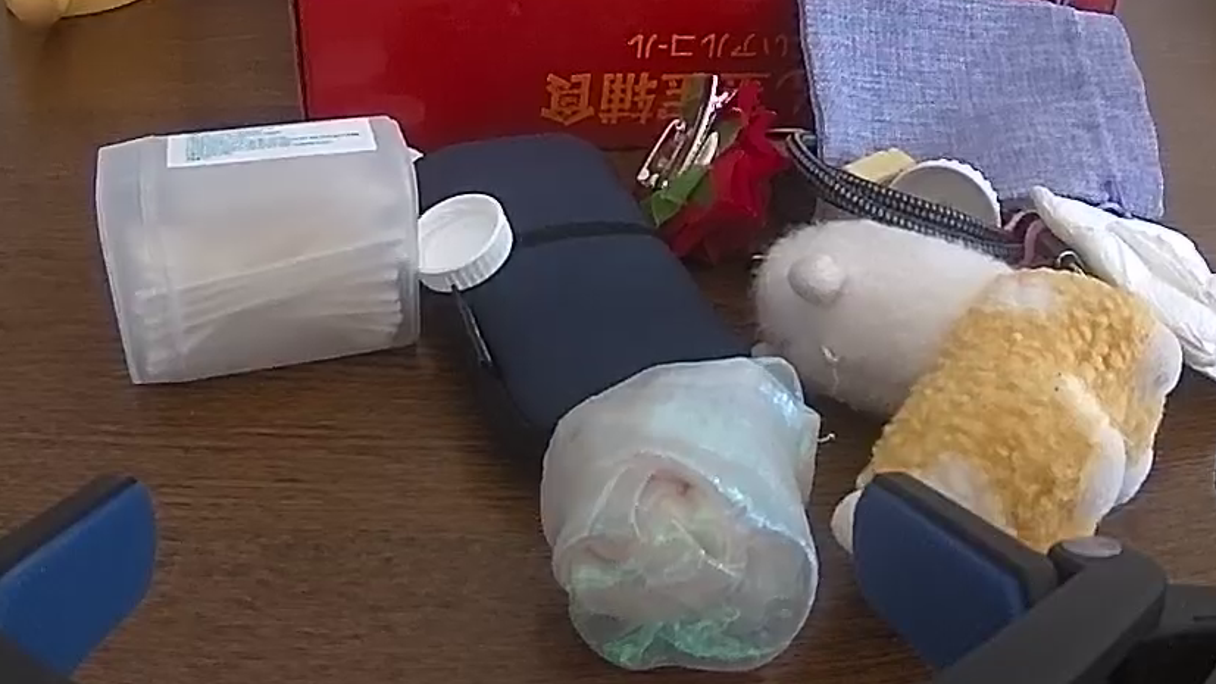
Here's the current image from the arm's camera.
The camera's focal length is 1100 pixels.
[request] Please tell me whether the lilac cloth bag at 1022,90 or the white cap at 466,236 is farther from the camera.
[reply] the lilac cloth bag
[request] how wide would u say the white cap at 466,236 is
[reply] about 27 millimeters
